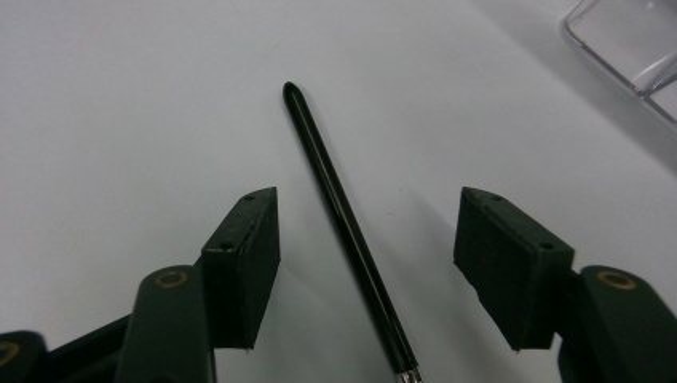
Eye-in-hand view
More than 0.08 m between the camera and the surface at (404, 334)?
Yes

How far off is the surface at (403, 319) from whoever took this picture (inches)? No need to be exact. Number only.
4

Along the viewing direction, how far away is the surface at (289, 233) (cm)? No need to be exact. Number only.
11

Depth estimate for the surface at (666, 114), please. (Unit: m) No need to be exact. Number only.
0.13

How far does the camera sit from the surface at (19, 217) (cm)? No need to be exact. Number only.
11

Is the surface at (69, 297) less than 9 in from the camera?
Yes

